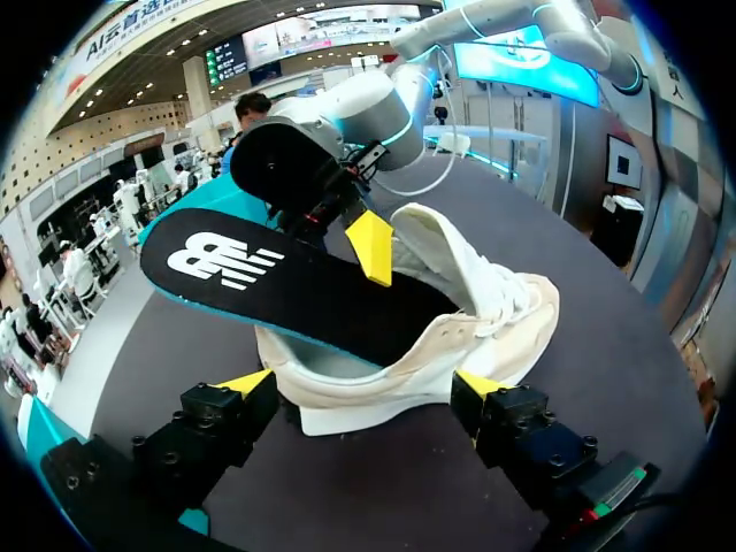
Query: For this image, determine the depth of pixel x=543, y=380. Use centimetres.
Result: About 18.0 cm.
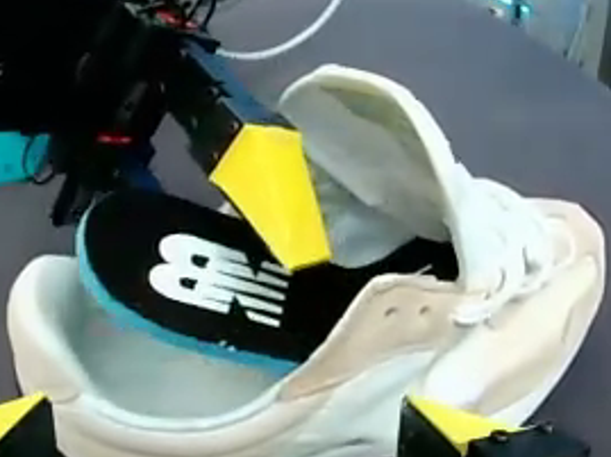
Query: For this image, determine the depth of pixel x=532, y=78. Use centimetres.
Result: About 50.0 cm.
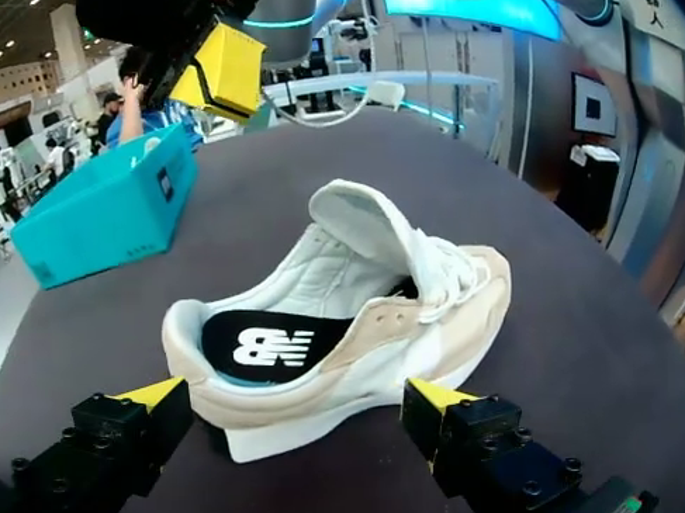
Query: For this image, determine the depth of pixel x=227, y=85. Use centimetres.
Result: About 9.1 cm.
